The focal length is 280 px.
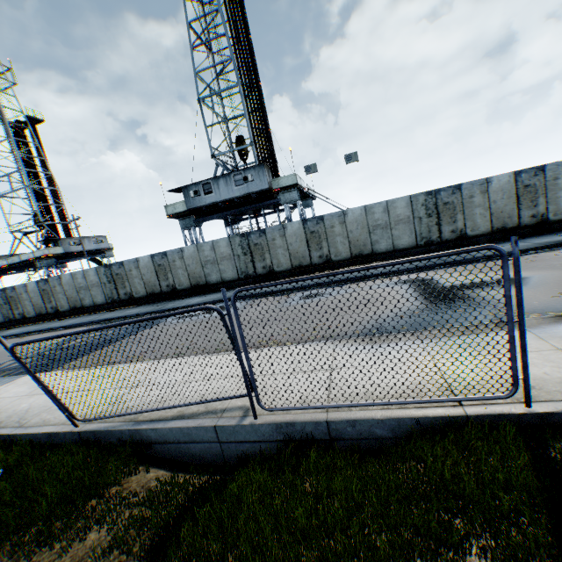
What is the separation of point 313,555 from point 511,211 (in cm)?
1783

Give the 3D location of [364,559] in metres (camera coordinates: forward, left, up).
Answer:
(2.40, -0.72, -2.38)

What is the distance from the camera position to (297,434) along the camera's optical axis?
14.3 ft

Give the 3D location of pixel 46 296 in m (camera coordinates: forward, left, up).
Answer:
(22.72, 18.92, -1.24)

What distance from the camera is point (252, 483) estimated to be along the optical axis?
11.8ft

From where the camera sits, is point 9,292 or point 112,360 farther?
point 9,292

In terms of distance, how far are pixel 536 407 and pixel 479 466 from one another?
4.60 ft

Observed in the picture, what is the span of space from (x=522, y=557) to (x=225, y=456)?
3.88 m

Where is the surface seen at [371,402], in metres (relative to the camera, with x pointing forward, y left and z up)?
(4.08, -1.31, -1.77)

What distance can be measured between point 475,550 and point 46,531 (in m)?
4.71

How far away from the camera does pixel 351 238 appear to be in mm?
16594

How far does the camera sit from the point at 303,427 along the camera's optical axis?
4.29 m

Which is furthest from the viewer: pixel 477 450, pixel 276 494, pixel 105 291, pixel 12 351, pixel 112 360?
pixel 105 291

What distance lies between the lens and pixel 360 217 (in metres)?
16.2

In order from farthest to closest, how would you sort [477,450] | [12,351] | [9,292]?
[9,292]
[12,351]
[477,450]

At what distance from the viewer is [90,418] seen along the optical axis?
5.43 m

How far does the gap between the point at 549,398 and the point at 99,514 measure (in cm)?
600

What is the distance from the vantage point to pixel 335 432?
165 inches

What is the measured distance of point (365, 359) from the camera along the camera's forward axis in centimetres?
572

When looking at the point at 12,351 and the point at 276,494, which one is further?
the point at 12,351

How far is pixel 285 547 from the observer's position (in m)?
2.59

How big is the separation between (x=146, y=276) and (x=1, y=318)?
15540mm
